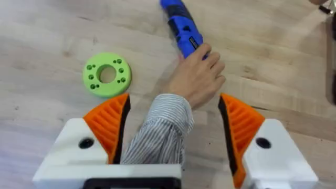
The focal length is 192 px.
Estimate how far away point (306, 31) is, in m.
0.411
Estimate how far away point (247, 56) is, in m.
0.411
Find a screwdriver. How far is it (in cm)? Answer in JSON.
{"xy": [183, 28], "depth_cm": 34.5}
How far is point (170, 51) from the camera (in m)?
0.398
